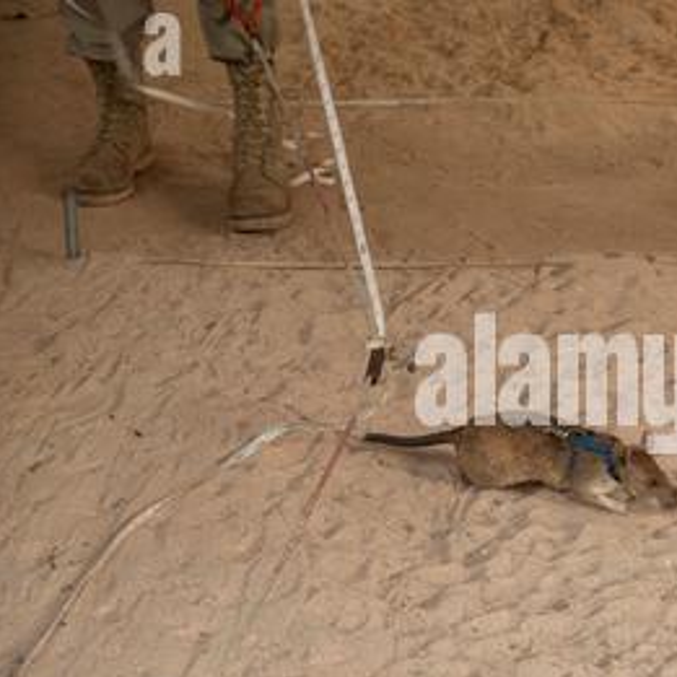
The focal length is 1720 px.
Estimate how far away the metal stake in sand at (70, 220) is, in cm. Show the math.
Endpoints: (69, 189), (72, 260)
True span ≈ 22.3 cm
Span in pixels = √((72 - 69)² + (260 - 189)²) = 71 px
Distance = focal length · true span / span in pixels = 1720 · 22.3 / 71 = 540.2 cm
